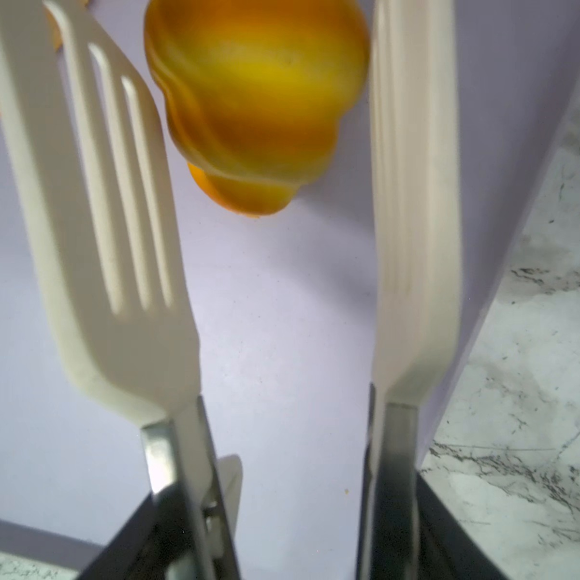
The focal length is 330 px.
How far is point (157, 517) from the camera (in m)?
0.063
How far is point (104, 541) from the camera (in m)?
0.195
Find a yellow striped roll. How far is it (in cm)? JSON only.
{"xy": [256, 100], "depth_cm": 8.2}
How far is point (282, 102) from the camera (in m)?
0.083
